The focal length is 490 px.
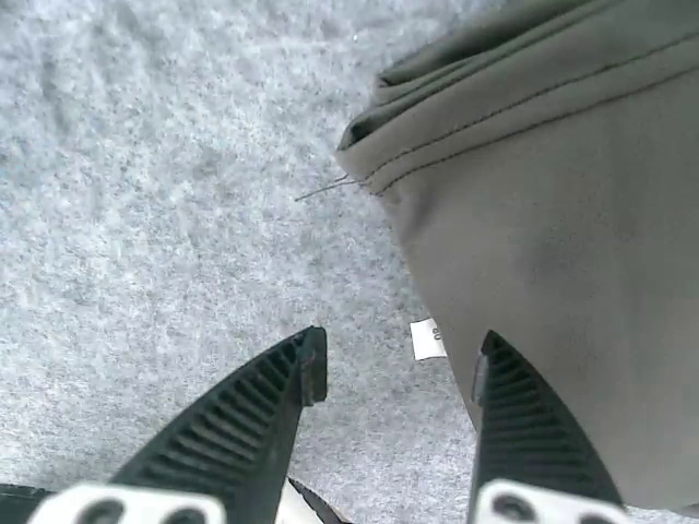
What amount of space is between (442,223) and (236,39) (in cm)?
8.2

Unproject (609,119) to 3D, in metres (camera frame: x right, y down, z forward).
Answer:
(0.059, -0.034, 0.117)

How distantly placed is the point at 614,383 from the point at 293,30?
14.5 centimetres

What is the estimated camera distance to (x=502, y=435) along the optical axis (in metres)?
0.093

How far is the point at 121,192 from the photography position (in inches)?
6.91

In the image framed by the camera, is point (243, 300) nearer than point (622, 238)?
No

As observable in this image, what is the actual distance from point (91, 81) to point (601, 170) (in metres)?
0.153

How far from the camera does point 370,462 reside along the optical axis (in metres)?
0.245

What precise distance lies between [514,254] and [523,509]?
8.2 centimetres

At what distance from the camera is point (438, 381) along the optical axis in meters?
0.213

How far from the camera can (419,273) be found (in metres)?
0.162

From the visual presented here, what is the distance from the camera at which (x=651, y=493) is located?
170mm

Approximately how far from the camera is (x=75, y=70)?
0.154 m

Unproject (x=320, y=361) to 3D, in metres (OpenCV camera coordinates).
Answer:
(-0.010, 0.025, 0.126)

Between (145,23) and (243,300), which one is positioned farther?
(243,300)

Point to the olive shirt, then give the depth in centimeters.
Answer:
(567, 218), 13.3 centimeters

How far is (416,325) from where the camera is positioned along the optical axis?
0.573 ft
